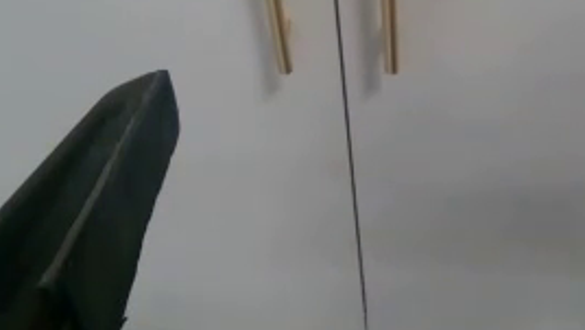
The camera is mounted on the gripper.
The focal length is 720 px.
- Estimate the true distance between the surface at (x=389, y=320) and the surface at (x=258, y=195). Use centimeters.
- I'd say 28.6 cm.
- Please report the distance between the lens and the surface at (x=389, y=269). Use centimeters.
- It's 79.6 cm away.
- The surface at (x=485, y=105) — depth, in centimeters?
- It's 58.2 cm away.
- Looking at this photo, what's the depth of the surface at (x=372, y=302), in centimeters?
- About 85.9 cm.
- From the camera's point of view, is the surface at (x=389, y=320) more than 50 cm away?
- Yes
